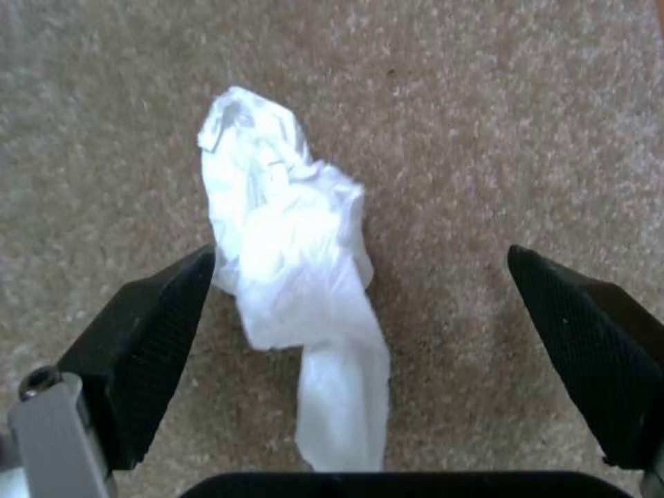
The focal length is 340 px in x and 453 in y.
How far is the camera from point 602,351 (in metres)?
0.082

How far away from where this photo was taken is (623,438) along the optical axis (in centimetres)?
7.6

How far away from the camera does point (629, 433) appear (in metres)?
0.075

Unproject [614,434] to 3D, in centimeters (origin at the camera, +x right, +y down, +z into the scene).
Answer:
(6.6, 3.3, 7.8)

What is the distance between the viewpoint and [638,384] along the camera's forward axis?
0.073m

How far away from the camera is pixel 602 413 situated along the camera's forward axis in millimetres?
82

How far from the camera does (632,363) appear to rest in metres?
0.074

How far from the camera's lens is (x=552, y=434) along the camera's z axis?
0.144 meters

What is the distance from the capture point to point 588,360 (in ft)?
0.282

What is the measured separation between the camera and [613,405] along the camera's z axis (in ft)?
0.257

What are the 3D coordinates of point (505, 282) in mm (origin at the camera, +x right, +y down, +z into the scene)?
(75, 11, 146)

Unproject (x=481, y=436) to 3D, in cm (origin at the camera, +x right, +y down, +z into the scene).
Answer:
(6.4, 6.0, 14.2)
